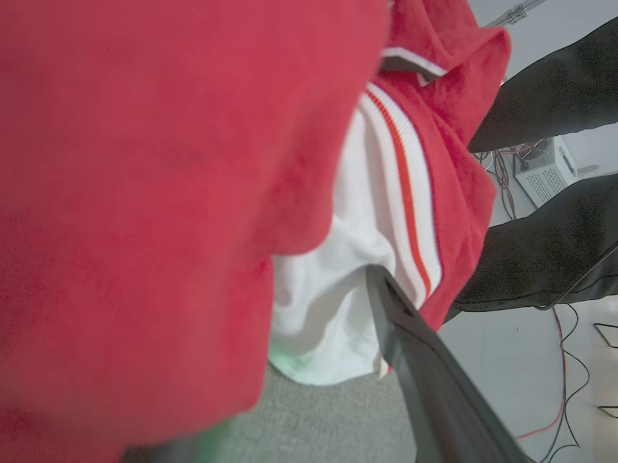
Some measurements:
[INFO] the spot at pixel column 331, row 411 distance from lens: 13.1 cm
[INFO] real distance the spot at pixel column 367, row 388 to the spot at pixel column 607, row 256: 44.9 cm
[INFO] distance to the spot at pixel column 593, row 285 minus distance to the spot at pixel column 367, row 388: 28.6 cm
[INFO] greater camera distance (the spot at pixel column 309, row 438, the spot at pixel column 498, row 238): the spot at pixel column 498, row 238
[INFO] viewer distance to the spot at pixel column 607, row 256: 40.3 cm
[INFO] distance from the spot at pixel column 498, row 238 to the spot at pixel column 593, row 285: 14.1 cm
